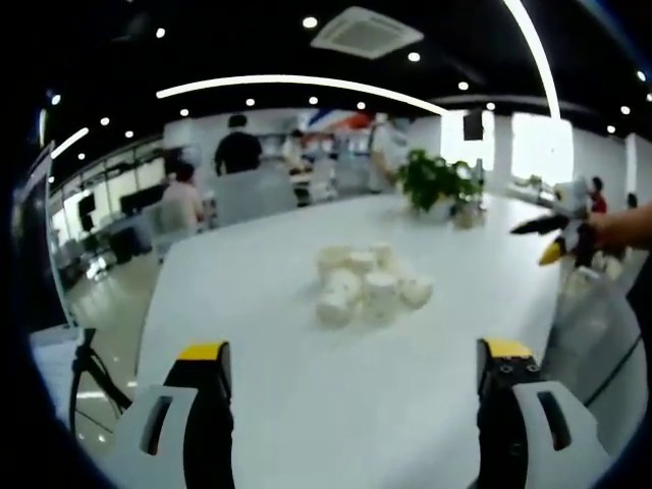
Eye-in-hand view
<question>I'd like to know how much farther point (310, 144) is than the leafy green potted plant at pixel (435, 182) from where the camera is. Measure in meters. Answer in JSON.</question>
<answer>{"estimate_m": 3.98}</answer>
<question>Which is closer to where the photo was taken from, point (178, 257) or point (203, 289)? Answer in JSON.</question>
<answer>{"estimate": "point (203, 289)"}</answer>
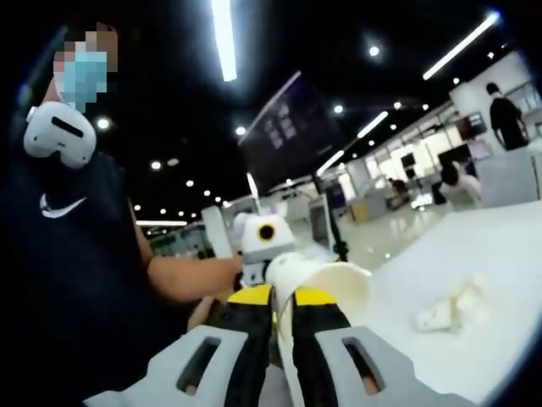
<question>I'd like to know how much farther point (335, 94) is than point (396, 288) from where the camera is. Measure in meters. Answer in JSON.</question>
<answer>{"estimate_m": 2.12}</answer>
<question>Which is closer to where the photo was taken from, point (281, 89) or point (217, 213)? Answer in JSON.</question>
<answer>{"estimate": "point (281, 89)"}</answer>
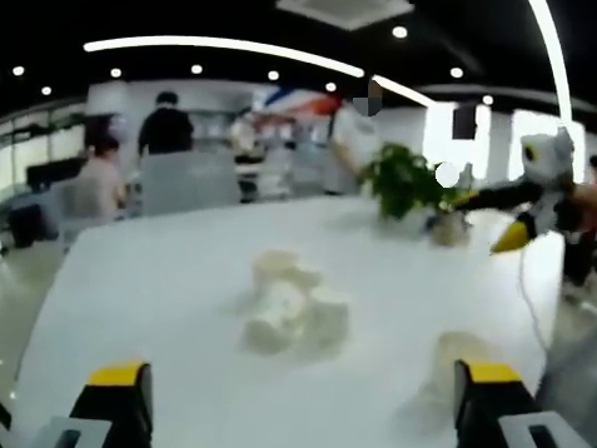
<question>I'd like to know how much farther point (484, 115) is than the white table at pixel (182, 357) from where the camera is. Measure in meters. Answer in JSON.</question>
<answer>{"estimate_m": 3.87}</answer>
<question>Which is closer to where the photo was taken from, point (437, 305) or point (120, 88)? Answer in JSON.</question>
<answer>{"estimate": "point (437, 305)"}</answer>
